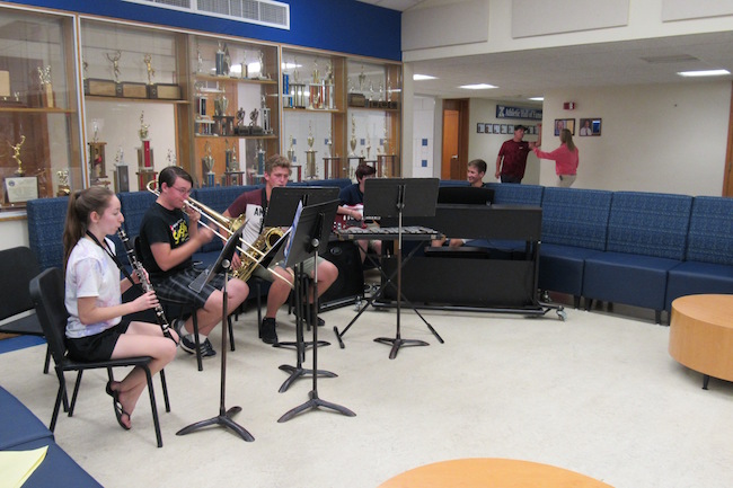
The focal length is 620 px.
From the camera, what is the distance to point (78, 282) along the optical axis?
107 inches

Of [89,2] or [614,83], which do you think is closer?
[89,2]

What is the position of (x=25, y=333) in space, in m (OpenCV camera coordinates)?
(-1.82, 0.47, 3.29)

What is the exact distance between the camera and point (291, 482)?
265 centimetres

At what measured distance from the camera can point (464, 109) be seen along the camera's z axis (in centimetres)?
1405

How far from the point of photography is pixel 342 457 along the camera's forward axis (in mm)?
2865

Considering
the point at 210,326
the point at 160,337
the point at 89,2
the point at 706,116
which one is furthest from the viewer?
the point at 706,116

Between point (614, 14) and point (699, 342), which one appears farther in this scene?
point (614, 14)

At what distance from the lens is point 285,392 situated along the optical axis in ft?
11.7

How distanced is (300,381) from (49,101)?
307 cm

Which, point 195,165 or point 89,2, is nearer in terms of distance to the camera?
point 89,2

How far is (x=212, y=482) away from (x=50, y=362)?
185cm

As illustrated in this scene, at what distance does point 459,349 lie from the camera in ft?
14.0

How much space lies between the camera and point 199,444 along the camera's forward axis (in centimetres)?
297

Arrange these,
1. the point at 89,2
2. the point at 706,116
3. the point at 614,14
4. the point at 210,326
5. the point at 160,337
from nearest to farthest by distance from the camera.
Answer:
the point at 160,337
the point at 210,326
the point at 89,2
the point at 614,14
the point at 706,116

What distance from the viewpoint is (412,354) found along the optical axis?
4.18 meters

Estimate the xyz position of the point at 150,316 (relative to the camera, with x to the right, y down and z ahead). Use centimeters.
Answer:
(-157, 52, 448)

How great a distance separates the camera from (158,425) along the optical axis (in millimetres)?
2949

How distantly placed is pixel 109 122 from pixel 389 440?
12.7ft

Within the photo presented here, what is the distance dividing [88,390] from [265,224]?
4.62 ft

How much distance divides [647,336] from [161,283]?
3.47 m

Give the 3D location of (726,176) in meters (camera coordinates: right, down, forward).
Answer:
(5.66, -1.06, 9.71)

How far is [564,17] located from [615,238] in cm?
229
